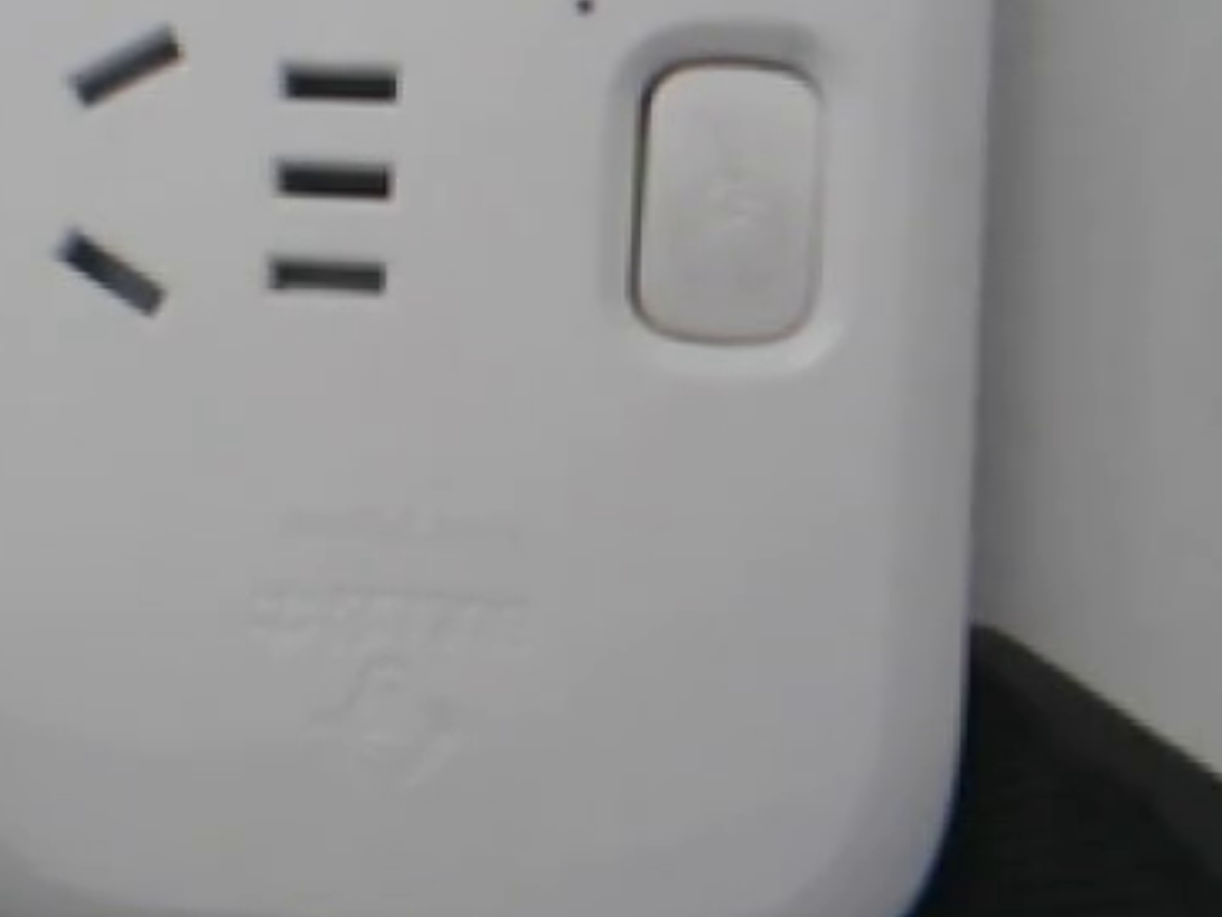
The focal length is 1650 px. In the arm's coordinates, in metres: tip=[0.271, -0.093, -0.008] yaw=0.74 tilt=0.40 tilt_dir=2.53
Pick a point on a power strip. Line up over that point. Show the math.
Power strip: at (441, 488)
Where the gripper would land: (423, 816)
Error right in the image: about 0.002 m
Error up in the image: about 0.025 m
Image right, in the arm's axes = (cos(yaw), sin(yaw)) = (cos(0.74), sin(0.74)) = (0.738, 0.674)
Image up, in the arm's axes = (-sin(yaw), cos(yaw)) = (-0.674, 0.738)
Move = error right * image right + error up * image up = 0.002 * (0.738, 0.674) + 0.025 * (-0.674, 0.738) = (-0.015, 0.020) m
Goal = tip + move = (0.271, -0.093) + (-0.015, 0.020) = (0.256, -0.073) m
Length of the move = sqrt((-0.015)^2 + 0.020^2) = 0.025 m
Lined up before moving (within 0.02 m)? 0.025 >= 0.02, so no
